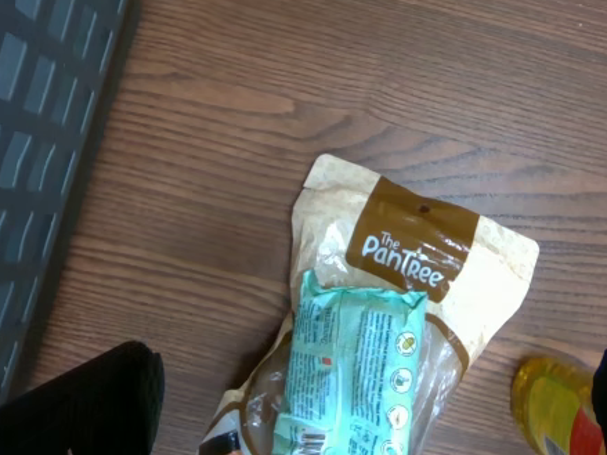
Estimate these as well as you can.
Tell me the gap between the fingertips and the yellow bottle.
Approximately 20.4cm.

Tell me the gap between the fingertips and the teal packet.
Approximately 15.7cm.

